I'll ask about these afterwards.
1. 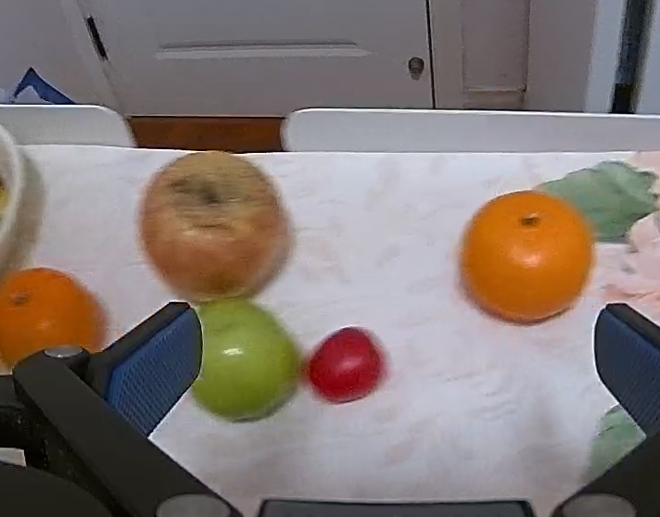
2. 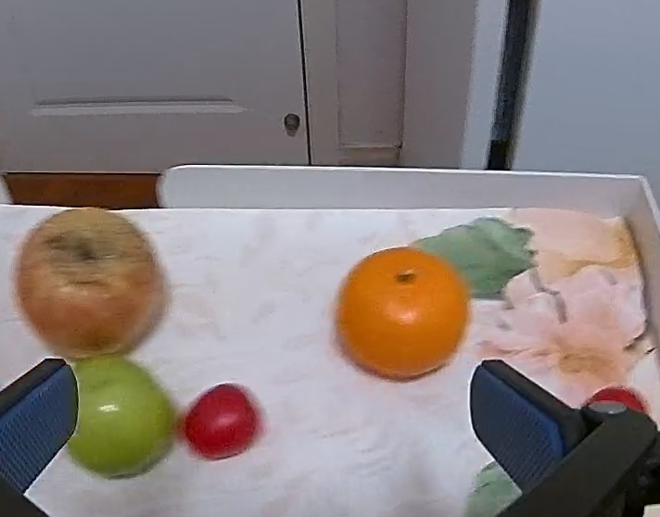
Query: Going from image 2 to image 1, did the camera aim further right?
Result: No
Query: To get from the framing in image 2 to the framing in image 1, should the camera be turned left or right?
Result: Left
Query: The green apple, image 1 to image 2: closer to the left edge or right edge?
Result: Left edge
